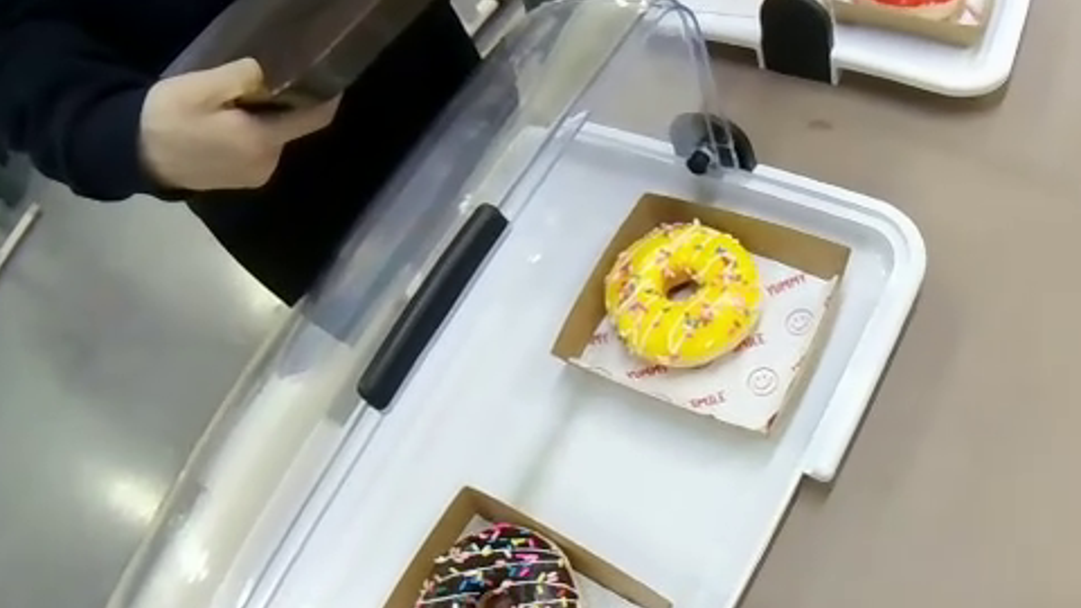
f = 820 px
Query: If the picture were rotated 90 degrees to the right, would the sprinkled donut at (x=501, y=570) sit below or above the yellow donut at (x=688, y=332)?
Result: above
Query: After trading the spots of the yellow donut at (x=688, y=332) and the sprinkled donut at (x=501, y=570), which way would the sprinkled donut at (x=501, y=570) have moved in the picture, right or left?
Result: right
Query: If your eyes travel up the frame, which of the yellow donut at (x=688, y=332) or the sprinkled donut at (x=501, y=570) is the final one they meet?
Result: the yellow donut
